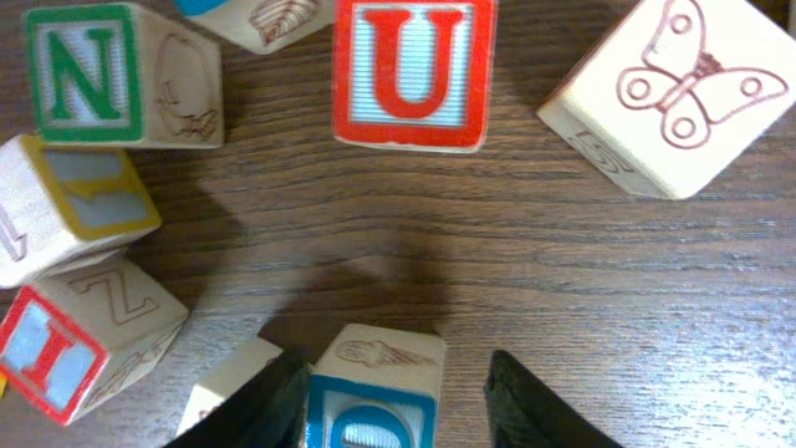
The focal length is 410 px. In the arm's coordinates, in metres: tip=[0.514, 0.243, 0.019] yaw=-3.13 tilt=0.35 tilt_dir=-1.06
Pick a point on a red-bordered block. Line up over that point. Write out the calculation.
Red-bordered block: pixel (413, 44)
Going straight down, the gripper lands at: (393, 370)
Offset right in the picture ≈ 0.006 m
Offset up in the picture ≈ 0.071 m
Picture right, in the arm's axes = (cos(yaw), sin(yaw)) = (cos(-3.13), sin(-3.13)) = (-1.000, -0.012)
Picture up, in the arm's axes = (-sin(yaw), cos(yaw)) = (0.012, -1.000)
Move = offset right * picture right + offset up * picture up = 0.006 * (-1.000, -0.012) + 0.071 * (0.012, -1.000) = (-0.005, -0.071) m
Goal = tip + move = (0.514, 0.243) + (-0.005, -0.071) = (0.509, 0.172) m
Distance to move = sqrt((-0.005)^2 + (-0.071)^2) = 0.071 m
Already lined up (within 0.02 m)? 0.071 >= 0.02, so no
